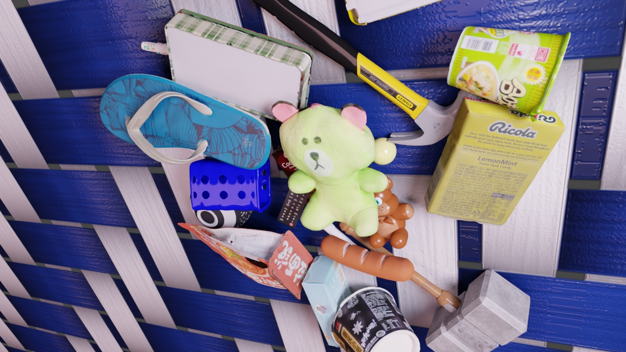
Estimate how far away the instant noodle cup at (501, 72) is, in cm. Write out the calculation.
Endpoints: (458, 39), (556, 77)
Real size ≈ 12.0 cm
Size in pixels = √((556 − 458)² + (77 − 39)²) = 105 px
Focal length ≈ 450 px
Depth = focal length × real size / size in pixels = 450 × 12.0 / 105 = 51.4 cm
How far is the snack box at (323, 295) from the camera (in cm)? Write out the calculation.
Endpoints: (306, 272), (338, 346)
Real size ≈ 15.3 cm
Size in pixels = √((338 − 306)² + (346 − 272)²) = 81 px
Depth = focal length × real size / size in pixels = 450 × 15.3 / 81 = 85.0 cm
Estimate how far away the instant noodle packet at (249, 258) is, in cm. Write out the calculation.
Endpoints: (178, 223), (305, 275)
Real size ≈ 25.6 cm
Size in pixels = √((305 − 178)² + (275 − 223)²) = 137 px
Depth = focal length × real size / size in pixels = 450 × 25.6 / 137 = 84.1 cm
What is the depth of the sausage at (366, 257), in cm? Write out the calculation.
Endpoints: (320, 245), (412, 274)
Real size ≈ 15.8 cm
Size in pixels = √((412 − 320)² + (274 − 245)²) = 96 px
Depth = focal length × real size / size in pixels = 450 × 15.8 / 96 = 74.1 cm
